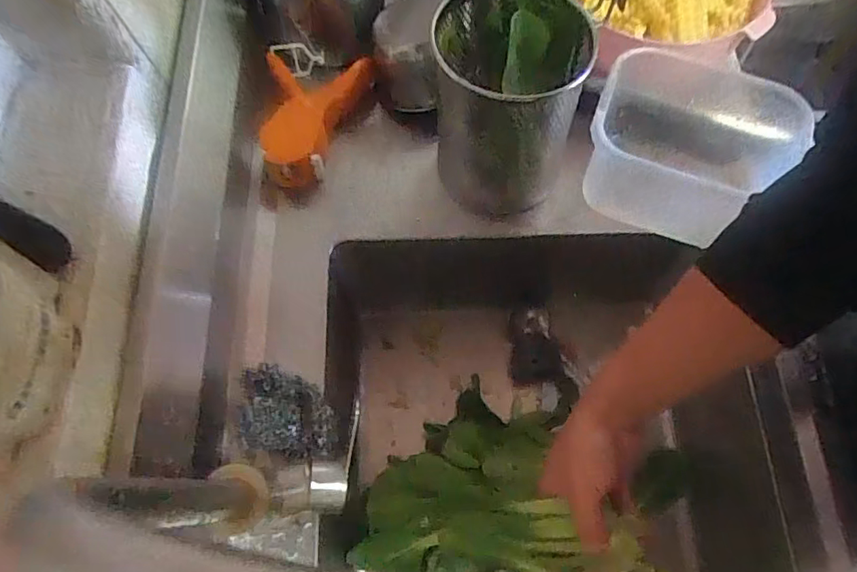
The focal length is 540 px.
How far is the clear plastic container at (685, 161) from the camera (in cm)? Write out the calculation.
Edge pixels: (602, 90), (809, 150)
Real size ~ 21.7 cm
Size in the image = sqrt((809 - 602)**2 + (150 - 90)**2) = 216 px
Depth = focal length * real size / size in the image = 540 * 21.7 / 216 = 54.2 cm
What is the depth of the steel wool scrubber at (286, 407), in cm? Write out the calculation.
Edge pixels: (273, 364), (273, 459)
Real size ~ 8.1 cm
Size in the image = 459 - 364 = 95 px
Depth = focal length * real size / size in the image = 540 * 8.1 / 95 = 46.0 cm
